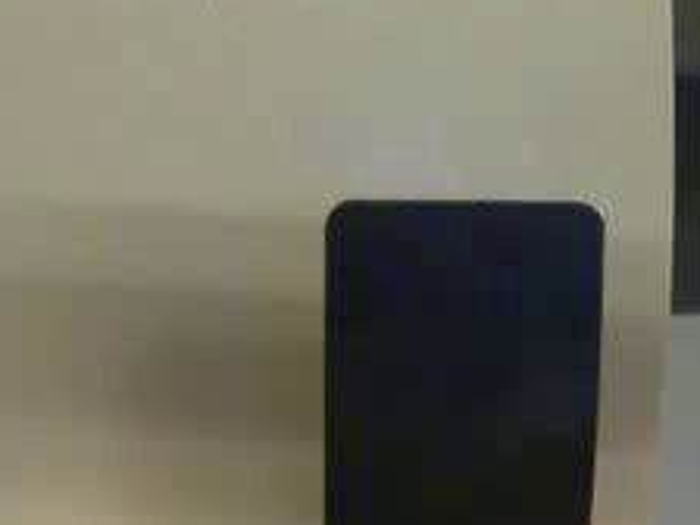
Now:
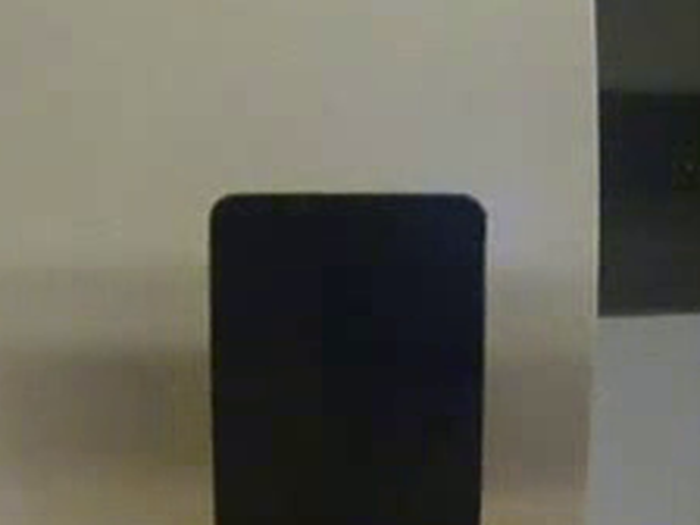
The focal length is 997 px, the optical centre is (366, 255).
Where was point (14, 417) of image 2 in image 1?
[59, 417]
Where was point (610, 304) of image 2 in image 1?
[680, 303]
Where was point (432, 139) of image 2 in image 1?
[501, 131]
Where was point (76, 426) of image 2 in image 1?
[126, 426]
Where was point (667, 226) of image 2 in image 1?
out of view
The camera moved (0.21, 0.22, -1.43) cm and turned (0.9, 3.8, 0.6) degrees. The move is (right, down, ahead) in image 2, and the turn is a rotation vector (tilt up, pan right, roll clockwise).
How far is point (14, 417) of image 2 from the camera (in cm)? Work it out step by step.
Same point in image 1: (59, 417)
Lens distortion: too large to triangulate
Depth by eye ≈ 14.4 cm
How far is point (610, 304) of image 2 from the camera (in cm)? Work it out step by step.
Same point in image 1: (680, 303)
Lens distortion: too large to triangulate
Depth by eye ≈ 46.1 cm
